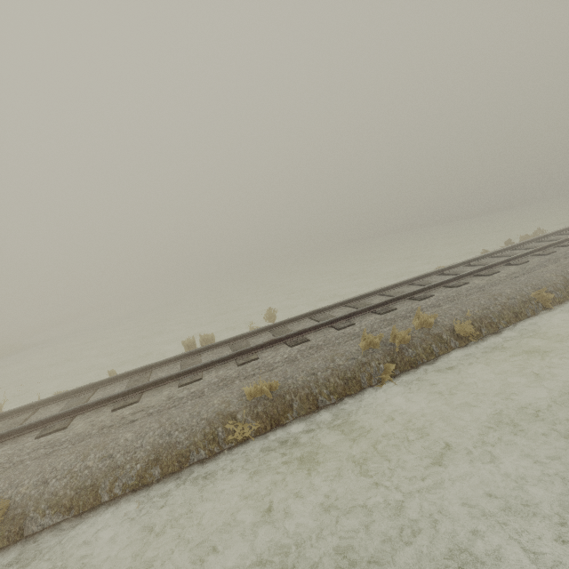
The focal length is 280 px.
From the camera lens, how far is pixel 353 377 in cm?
602

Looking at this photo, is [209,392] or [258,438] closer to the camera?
[258,438]

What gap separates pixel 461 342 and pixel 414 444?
2971 mm

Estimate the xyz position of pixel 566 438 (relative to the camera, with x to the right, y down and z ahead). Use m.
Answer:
(4.29, 2.34, 4.32)

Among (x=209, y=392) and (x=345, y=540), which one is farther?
(x=209, y=392)

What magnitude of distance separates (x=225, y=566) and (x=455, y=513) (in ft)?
10.1

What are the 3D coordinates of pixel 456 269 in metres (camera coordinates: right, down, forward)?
(6.90, -0.59, 11.41)

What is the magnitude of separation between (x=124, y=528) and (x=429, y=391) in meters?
6.04

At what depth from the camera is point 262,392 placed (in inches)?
224

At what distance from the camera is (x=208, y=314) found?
23062mm

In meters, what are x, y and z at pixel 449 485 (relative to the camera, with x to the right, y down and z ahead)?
(2.35, 2.87, 4.05)

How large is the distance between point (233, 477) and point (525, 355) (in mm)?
6968

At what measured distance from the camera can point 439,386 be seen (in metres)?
6.18

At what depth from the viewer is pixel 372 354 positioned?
6398mm

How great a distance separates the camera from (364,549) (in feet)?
11.5

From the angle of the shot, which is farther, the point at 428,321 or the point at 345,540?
the point at 428,321

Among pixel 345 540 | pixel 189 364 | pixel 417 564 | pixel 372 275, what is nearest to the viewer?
pixel 417 564

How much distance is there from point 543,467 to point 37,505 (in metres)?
7.61

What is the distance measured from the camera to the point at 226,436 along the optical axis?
17.2ft

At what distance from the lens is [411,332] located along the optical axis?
6906 mm

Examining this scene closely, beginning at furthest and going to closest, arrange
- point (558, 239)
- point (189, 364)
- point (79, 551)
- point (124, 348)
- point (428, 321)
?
point (124, 348) → point (558, 239) → point (189, 364) → point (428, 321) → point (79, 551)

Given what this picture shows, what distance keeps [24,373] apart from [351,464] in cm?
2085
